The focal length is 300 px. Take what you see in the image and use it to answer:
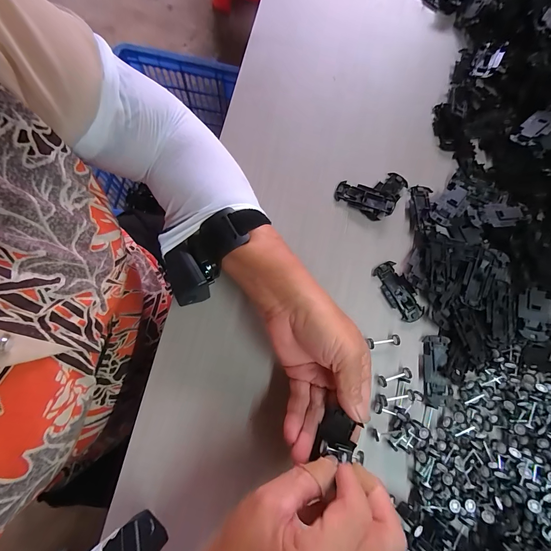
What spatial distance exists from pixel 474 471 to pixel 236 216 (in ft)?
1.03

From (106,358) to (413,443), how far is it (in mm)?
317

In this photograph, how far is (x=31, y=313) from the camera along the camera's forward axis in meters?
0.20

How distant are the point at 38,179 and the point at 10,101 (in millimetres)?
48

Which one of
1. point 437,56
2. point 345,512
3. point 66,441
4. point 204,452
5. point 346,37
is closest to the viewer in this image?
point 345,512

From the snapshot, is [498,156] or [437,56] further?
[437,56]

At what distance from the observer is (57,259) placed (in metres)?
0.21

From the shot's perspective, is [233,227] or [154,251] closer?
[233,227]

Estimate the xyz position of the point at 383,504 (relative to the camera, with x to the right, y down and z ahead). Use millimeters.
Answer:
(67, 142, 184)

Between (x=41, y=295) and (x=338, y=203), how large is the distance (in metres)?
0.28

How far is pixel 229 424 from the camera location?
0.899 ft

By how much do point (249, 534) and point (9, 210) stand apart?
0.803 feet

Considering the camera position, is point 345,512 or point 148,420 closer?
point 345,512

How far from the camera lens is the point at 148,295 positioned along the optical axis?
0.40 meters

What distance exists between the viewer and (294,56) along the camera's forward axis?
0.47 meters

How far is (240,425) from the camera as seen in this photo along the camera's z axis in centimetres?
27.3

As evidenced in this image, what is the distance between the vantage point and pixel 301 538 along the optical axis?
0.16 m

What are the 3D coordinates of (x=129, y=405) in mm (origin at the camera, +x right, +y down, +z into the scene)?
(-179, 159, 364)

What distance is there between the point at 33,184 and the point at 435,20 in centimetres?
52.3

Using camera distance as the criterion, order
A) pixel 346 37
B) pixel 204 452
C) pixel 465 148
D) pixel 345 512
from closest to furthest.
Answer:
pixel 345 512 < pixel 204 452 < pixel 465 148 < pixel 346 37

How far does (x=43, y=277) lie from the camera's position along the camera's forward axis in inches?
8.04

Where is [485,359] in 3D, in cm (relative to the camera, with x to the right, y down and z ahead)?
(20.6, 8.3, 29.2)

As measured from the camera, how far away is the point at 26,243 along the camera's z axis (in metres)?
0.19
